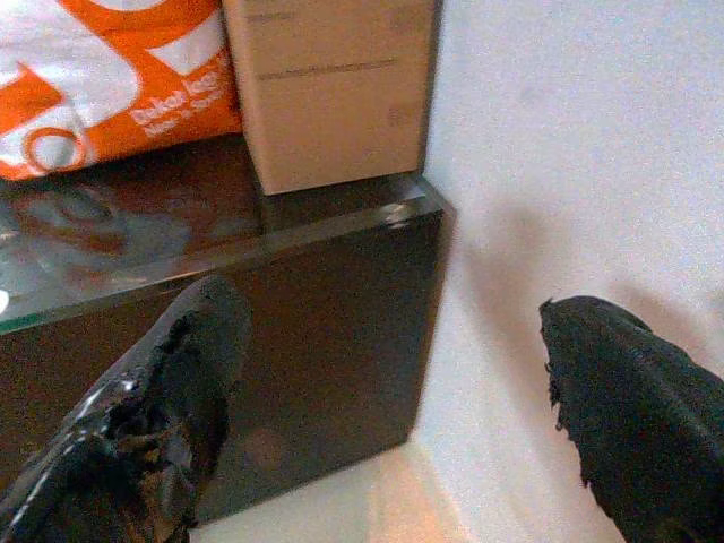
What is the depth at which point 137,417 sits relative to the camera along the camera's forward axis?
61 mm

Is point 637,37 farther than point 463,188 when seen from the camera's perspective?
No

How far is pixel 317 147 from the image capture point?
43.3 cm

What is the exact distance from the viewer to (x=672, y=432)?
65 millimetres

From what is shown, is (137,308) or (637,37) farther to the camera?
(137,308)

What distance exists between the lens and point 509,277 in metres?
0.411

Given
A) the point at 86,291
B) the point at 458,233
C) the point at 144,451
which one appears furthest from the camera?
the point at 458,233

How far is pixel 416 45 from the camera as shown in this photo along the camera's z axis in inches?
15.45

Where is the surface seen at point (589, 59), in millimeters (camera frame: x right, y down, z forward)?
(133, -120, 268)

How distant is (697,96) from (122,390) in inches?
10.34

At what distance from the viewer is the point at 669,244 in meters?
0.248

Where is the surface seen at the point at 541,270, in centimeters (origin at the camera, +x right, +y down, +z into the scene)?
(14.3, 0.5, 36.7)

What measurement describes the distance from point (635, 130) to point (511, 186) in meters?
0.123

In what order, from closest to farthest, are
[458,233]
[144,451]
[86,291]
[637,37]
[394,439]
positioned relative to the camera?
1. [144,451]
2. [637,37]
3. [86,291]
4. [458,233]
5. [394,439]

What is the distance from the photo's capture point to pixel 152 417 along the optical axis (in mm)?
64

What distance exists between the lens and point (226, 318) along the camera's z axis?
8.7cm

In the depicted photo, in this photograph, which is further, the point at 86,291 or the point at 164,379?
the point at 86,291

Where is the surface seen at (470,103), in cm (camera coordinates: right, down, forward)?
(9.2, -13.8, 39.1)

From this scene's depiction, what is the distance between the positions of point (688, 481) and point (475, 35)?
0.366 meters

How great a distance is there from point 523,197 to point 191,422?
0.338m

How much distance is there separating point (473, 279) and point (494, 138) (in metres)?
0.156

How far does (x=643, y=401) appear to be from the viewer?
7.0 cm

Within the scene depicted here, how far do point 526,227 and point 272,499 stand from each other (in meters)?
0.685
